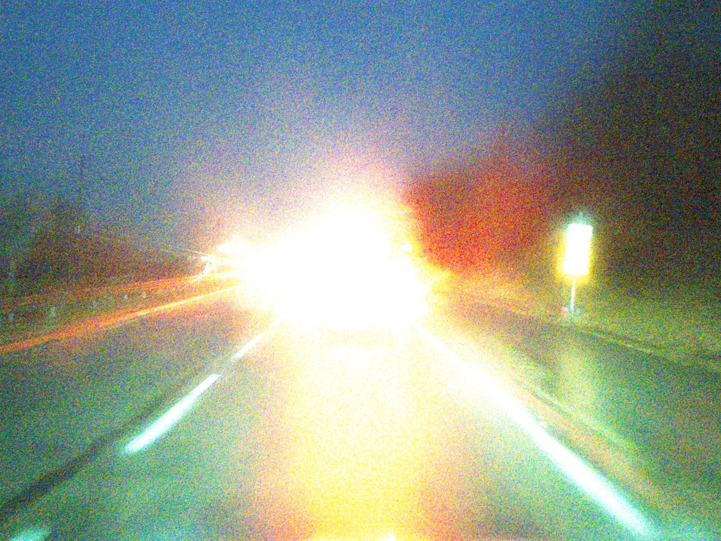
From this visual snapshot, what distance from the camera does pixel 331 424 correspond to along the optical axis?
697 cm

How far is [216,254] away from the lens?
33968 mm

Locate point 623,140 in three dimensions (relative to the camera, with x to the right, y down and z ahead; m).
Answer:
(7.34, -3.46, 20.50)

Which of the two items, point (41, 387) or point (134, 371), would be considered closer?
point (41, 387)

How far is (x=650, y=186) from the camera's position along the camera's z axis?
1967 cm

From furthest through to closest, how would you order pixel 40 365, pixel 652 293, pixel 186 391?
pixel 652 293 → pixel 40 365 → pixel 186 391

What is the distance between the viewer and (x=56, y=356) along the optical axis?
11292 mm

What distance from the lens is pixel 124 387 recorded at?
28.4 feet

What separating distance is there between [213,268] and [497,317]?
17.5 metres

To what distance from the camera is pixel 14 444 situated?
20.1 feet

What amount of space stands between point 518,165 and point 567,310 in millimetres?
3909

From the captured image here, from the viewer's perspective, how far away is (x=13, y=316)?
565 inches

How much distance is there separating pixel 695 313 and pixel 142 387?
11.4 m

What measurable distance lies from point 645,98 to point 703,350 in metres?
9.35

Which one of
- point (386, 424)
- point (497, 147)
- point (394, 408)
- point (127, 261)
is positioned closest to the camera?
point (386, 424)

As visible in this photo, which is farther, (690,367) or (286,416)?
(690,367)

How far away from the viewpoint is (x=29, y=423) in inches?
269

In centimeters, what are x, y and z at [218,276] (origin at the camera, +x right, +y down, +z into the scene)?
(-652, 27, 3422)

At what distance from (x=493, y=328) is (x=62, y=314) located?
30.7 feet

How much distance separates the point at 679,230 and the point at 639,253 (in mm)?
1397

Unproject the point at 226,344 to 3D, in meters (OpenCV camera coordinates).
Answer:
(-2.35, 1.24, 13.04)

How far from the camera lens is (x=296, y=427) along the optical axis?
6.94 meters

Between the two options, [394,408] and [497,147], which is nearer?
[394,408]
